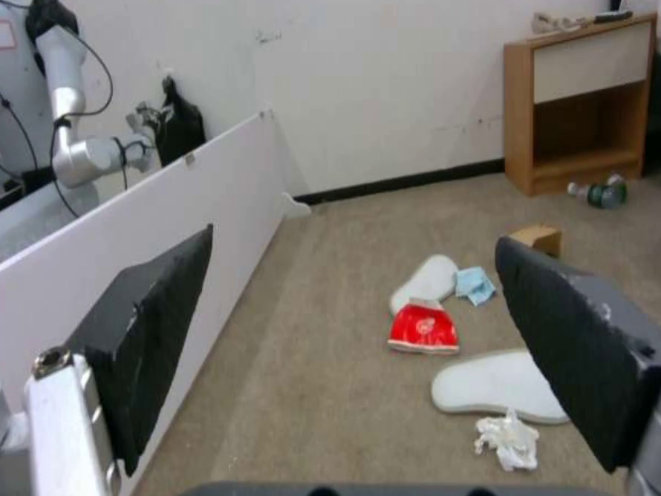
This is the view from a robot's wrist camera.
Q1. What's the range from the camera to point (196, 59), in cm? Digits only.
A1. 178.6

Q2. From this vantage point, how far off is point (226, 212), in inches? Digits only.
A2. 47.3

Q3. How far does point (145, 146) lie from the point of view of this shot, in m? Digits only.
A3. 1.303

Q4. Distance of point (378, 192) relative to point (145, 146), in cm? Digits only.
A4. 105.4

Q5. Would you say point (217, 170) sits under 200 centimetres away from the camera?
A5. yes

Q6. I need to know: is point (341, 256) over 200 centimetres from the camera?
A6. no

